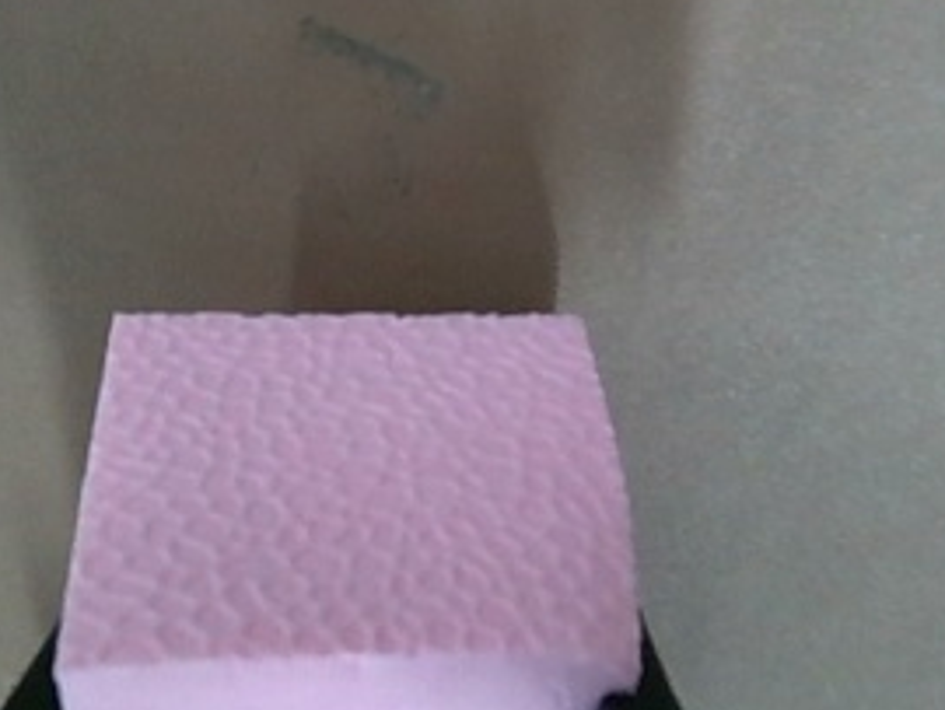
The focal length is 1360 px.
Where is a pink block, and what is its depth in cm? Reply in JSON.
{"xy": [355, 617], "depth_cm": 12.6}
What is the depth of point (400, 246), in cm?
18.6
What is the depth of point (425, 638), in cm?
12.5
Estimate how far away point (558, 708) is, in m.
0.127
